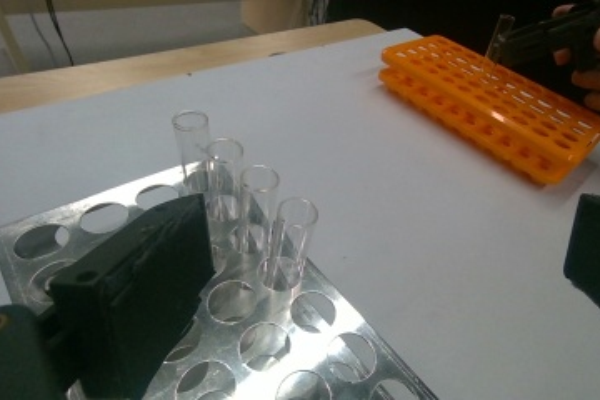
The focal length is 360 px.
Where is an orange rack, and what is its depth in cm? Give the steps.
Pixel: (540, 132)
Opposite edges: (383, 51), (585, 158)
Size in the image = sqrt((585 - 383)^2 + (158 - 51)^2) = 229 px
Physical size: about 23.8 cm
Distance = focal length * physical size / size in the image = 360 * 23.8 / 229 = 37.4 cm
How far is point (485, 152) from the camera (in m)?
0.390
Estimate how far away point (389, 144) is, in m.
0.370
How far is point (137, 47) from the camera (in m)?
1.660
